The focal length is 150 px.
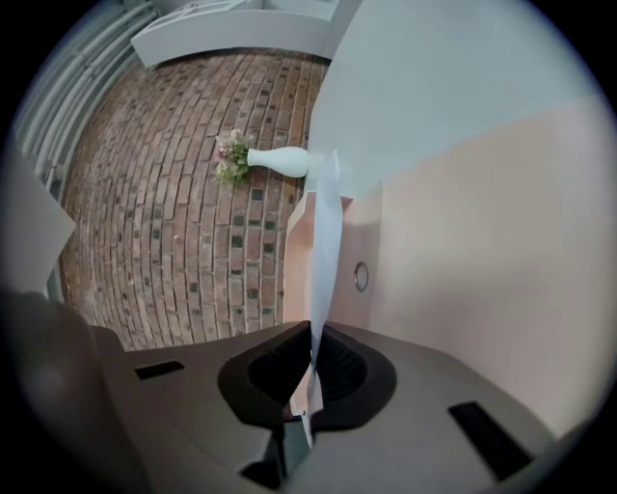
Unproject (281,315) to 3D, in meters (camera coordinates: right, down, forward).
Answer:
(-0.131, 0.281, 0.582)

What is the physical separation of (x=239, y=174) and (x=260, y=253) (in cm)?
30.6

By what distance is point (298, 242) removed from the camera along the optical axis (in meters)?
0.37

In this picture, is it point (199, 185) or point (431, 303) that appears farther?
point (199, 185)

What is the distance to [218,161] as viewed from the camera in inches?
19.19

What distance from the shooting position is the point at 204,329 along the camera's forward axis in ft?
1.63

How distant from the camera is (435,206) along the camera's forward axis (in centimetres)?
7.7

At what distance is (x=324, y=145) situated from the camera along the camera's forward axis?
1.078 feet

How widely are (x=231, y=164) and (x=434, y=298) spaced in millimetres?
599

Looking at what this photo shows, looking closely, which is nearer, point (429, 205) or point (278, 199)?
point (429, 205)

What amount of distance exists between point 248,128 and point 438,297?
0.80 meters

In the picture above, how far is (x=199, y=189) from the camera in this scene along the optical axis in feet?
1.55

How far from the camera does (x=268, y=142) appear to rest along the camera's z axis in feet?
1.75

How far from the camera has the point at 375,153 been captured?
13.9 centimetres

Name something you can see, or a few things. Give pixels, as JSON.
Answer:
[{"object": "sheet", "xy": [327, 233]}, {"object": "peach folder", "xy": [482, 240]}]

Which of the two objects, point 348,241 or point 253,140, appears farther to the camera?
point 253,140

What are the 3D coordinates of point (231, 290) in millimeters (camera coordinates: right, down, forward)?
(-322, 167, 525)

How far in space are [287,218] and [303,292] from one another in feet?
1.03
